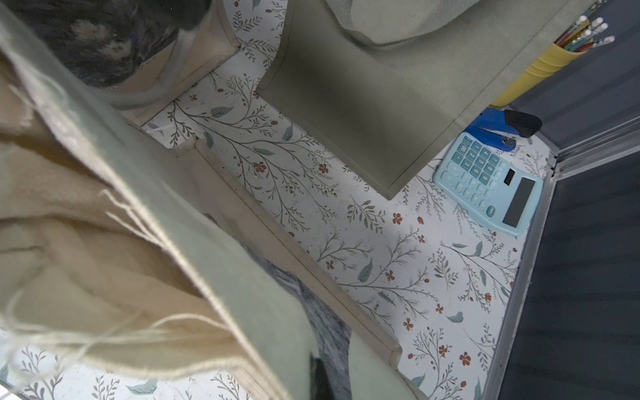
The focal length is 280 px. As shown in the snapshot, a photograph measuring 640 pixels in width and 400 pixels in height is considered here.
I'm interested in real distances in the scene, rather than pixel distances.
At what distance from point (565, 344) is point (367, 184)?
358mm

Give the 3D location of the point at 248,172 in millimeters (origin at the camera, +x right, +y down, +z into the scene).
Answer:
(-96, -34, 376)

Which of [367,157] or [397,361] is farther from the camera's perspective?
[367,157]

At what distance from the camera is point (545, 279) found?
510mm

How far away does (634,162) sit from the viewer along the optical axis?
50.6 centimetres

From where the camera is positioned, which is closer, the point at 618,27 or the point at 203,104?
the point at 203,104

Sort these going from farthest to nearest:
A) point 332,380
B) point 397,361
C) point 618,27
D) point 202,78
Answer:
point 618,27
point 202,78
point 397,361
point 332,380

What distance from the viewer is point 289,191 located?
0.385 meters

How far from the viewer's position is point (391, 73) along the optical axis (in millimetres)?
319

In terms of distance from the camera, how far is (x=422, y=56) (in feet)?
0.955

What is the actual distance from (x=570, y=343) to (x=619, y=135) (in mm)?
352

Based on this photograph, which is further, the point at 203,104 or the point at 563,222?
the point at 563,222

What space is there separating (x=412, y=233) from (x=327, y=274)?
148mm

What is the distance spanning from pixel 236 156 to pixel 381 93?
0.649 ft

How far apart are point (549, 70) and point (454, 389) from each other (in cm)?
42.9

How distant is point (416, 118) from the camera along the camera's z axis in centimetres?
34.0

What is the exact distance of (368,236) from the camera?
15.80 inches

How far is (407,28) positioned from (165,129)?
11.78 inches

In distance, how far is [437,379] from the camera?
37.0cm

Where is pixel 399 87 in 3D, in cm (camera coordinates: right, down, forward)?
(8.7, -11.6, 32.4)

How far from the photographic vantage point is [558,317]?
45.4 centimetres

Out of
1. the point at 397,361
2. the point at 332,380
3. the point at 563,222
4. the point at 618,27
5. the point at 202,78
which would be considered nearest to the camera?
the point at 332,380

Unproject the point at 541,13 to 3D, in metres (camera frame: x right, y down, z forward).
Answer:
(0.164, -0.128, 0.224)
